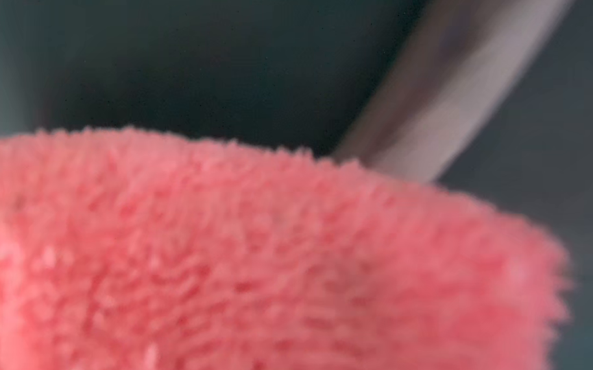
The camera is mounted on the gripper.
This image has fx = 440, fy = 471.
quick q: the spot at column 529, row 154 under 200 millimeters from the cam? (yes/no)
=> yes
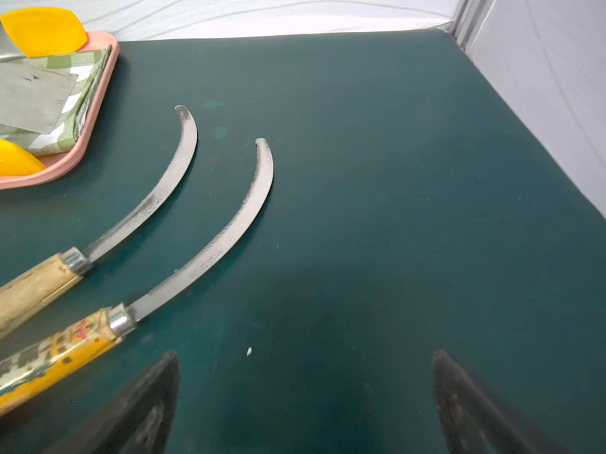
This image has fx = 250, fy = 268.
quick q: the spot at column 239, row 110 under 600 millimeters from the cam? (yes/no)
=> yes
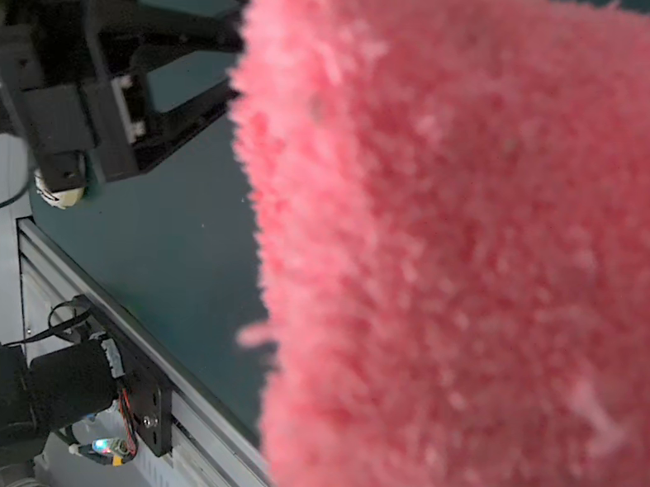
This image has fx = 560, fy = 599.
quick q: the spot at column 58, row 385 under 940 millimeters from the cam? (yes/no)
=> yes
